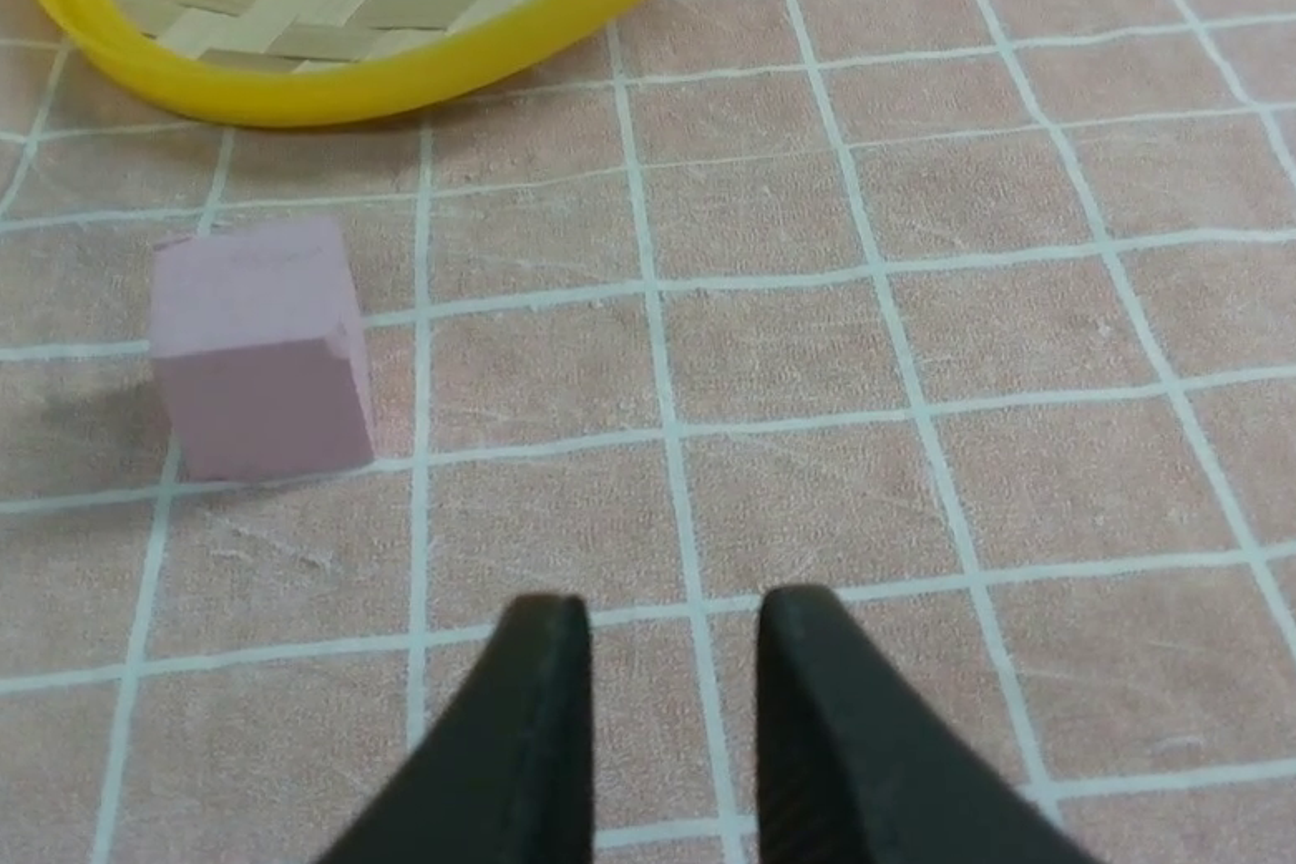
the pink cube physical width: 4 cm
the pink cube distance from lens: 26 cm
